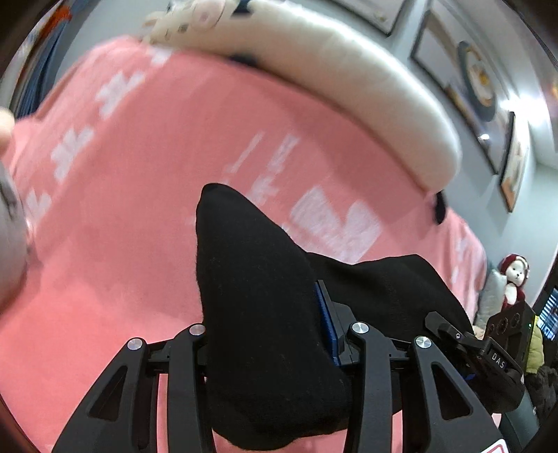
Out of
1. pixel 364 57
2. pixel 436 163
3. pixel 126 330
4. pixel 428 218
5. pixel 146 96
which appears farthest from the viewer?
pixel 428 218

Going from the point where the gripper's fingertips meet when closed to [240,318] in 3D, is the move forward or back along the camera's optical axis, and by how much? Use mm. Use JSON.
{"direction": "back", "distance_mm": 50}

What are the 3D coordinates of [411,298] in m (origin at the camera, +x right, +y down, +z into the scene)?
(0.136, 0.067, 0.186)

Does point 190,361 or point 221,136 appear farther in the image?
point 221,136

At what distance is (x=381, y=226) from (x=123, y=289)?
559 millimetres

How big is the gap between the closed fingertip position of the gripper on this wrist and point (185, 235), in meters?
0.262

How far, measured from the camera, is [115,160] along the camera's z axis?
11.32 inches

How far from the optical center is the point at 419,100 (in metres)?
0.367

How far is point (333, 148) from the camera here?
43.7 centimetres

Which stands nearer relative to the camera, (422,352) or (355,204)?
(422,352)

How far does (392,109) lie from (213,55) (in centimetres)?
42.9

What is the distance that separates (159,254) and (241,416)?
1.086 feet

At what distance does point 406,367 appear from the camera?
64 millimetres

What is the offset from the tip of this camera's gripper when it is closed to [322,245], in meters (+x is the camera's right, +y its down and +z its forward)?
(0.086, -0.010, 0.300)

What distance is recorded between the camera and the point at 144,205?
1.022 ft

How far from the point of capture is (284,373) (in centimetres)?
6.3

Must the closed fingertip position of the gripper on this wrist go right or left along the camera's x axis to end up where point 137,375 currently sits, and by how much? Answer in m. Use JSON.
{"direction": "left", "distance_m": 0.048}

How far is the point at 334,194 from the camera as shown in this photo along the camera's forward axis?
43.8 cm

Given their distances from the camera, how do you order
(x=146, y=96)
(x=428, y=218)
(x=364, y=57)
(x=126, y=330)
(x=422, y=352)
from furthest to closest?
1. (x=428, y=218)
2. (x=364, y=57)
3. (x=146, y=96)
4. (x=126, y=330)
5. (x=422, y=352)

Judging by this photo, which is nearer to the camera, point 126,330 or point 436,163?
point 126,330

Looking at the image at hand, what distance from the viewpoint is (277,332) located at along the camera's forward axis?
0.253 feet

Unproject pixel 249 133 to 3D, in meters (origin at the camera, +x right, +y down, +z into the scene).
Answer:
(-0.056, -0.189, 0.375)

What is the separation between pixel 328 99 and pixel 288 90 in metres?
0.101

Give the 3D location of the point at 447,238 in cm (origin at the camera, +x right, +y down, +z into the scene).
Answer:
(60.4, 1.8, 60.3)

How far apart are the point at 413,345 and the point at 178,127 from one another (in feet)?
1.398

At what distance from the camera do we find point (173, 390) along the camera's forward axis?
48mm

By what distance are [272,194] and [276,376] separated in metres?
0.353
